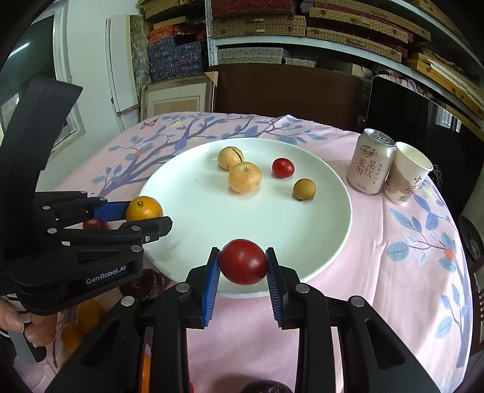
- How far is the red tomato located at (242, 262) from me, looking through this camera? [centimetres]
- 10.0 cm
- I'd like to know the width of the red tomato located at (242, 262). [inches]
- 1.1 in
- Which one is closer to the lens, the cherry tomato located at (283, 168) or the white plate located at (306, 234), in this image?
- The white plate
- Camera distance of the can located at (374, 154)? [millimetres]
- 202 mm
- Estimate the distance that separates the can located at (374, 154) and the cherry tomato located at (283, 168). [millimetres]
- 133 mm
